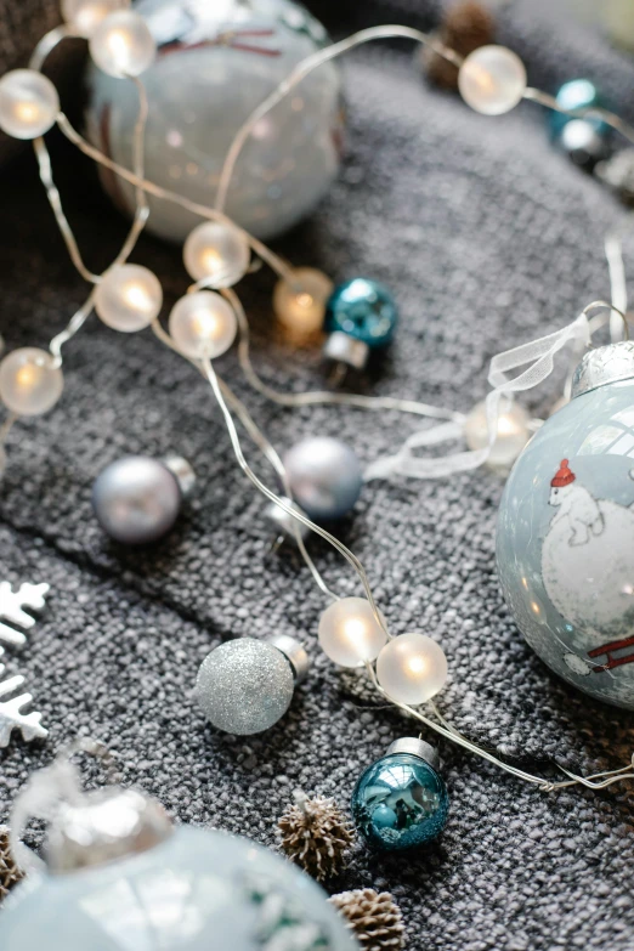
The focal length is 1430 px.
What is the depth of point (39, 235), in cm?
52.6
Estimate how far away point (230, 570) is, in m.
0.447
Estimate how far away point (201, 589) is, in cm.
44.2
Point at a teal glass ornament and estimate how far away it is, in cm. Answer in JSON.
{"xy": [401, 798], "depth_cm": 38.3}
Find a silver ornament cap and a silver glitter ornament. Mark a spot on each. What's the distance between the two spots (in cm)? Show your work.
Silver ornament cap: at (105, 828), depth ≈ 33.2 cm
Silver glitter ornament: at (249, 683), depth ≈ 40.2 cm
Offset in the image plane ≈ 3.8 cm
Depth offset = 40.2 - 33.2 = 7.0 cm
Distance = sqrt(offset in the image plane^2 + depth offset^2) = sqrt(3.8^2 + 7.0^2) = 8.0 cm
